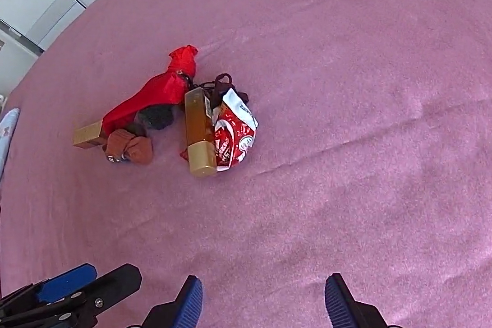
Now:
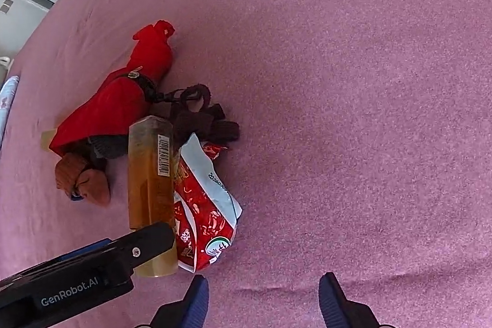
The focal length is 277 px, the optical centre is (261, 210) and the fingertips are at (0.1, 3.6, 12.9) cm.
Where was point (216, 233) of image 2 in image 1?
[245, 134]
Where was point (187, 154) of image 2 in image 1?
[227, 98]
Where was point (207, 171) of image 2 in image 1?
[239, 104]
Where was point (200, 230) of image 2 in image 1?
[235, 134]
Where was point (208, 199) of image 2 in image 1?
[239, 119]
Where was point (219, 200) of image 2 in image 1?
[246, 119]
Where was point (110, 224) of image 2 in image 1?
[153, 175]
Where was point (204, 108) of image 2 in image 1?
[231, 84]
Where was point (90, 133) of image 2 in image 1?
[150, 103]
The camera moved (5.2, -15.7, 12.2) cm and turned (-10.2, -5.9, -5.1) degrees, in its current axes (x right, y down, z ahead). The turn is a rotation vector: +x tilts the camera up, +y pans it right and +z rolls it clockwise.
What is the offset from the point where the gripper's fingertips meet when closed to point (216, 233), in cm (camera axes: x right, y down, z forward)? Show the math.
In image 1: (245, 134)
Lens distortion: small
With the camera's turn undone = (245, 134) rotated by (10.2, 5.9, 5.1) degrees = (283, 78)
Parallax in y = 78 - 233 = -155 px
Pixels from centre = 78 - 210 = -132 px
Depth = (focal length × move down - pixels from centre × move ahead) / parallax = (277 × (-15.7) - (-132) × 12.2) / (-155) = (-4348.9 - (-1610.4)) / (-155) = -2738.5 / (-155) = 17.7 cm
Right of the camera = (x - centre x) × depth / focal length = (216 - 261) × 17.7 / 277 = -2.9 cm
Down from the camera = (y - centre y) × depth / focal length = (233 - 210) × 17.7 / 277 = 1.5 cm
From the fingertips = (right, down, depth) - fingertips = (-2.9, 1.5, 17.7) - (0.1, 3.6, 12.9) = (-3.0, -2.1, 4.8) cm
Would the fingertips close on that exact spot? no
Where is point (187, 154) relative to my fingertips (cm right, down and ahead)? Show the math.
In image 1: (227, 98)
Lens distortion: too large to triangulate
Depth by eye ≈ 17.0 cm
Right of the camera ≈ -4.7 cm
Down from the camera ≈ -3.6 cm
From the fingertips = (right, down, depth) - fingertips = (-4.7, -3.6, 17.0) - (0.1, 3.6, 12.9) = (-4.8, -7.2, 4.1) cm
Would the fingertips close on that exact spot? no
